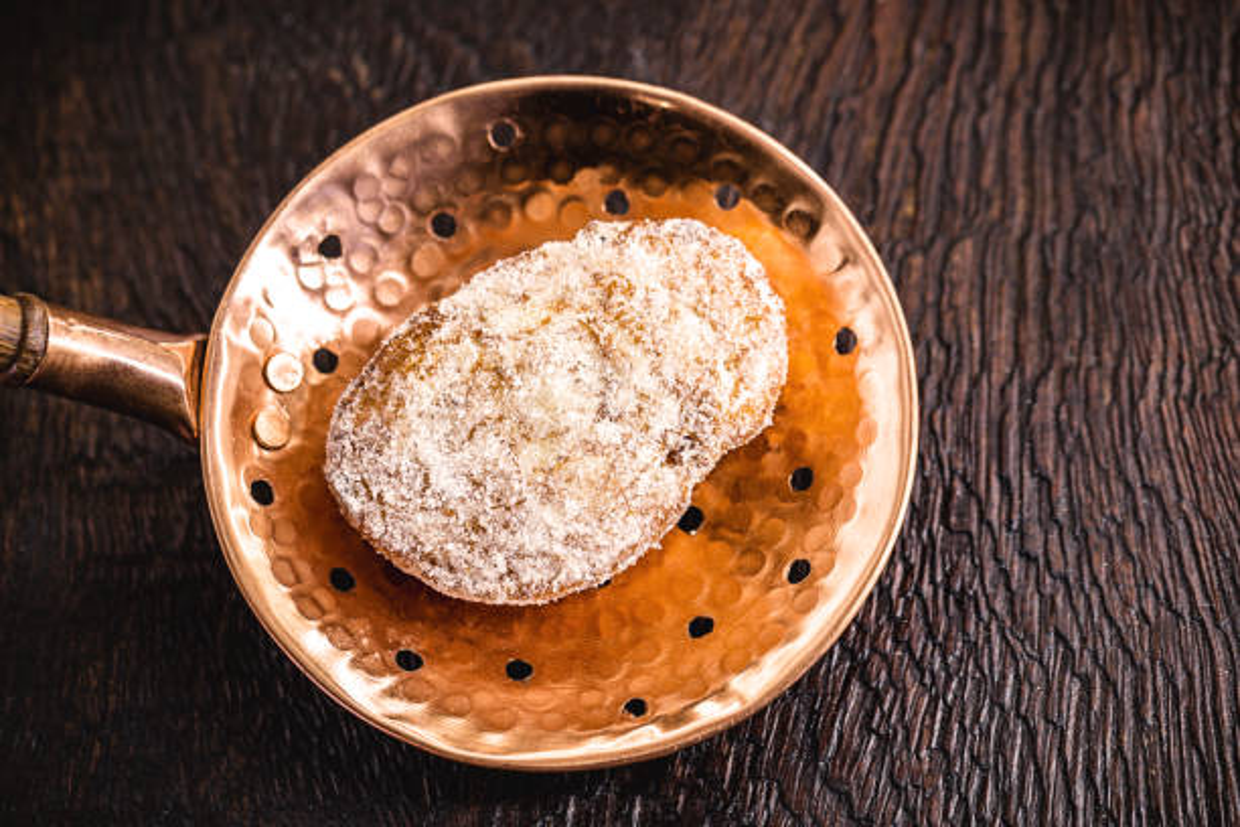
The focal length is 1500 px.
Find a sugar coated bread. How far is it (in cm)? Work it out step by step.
Location: (558, 410)
Edge pixels: (359, 528), (768, 284)
Apparent span = √((768 - 359)² + (528 - 284)²) = 476 px
Real span ≈ 10.3 cm
Depth = focal length × real span / apparent span = 1500 × 10.3 / 476 = 32.5 cm
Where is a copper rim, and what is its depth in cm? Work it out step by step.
Location: (396, 284)
Edge pixels: (256, 242), (851, 613)
Apparent span = √((851 - 256)² + (613 - 242)²) = 701 px
Real span ≈ 16.1 cm
Depth = focal length × real span / apparent span = 1500 × 16.1 / 701 = 34.5 cm
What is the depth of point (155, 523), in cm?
37.9
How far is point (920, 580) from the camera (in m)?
0.369
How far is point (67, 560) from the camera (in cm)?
37.7
